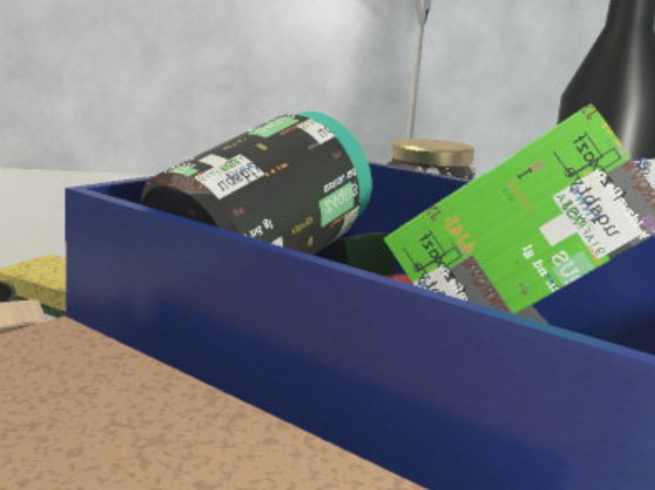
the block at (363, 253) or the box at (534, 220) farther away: block
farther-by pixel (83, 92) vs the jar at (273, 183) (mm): 642
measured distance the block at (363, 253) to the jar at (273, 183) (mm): 92
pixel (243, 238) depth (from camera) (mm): 367
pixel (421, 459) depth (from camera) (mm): 321
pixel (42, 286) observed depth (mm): 556
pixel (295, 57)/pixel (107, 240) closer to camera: pixel (107, 240)
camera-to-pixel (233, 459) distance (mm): 290
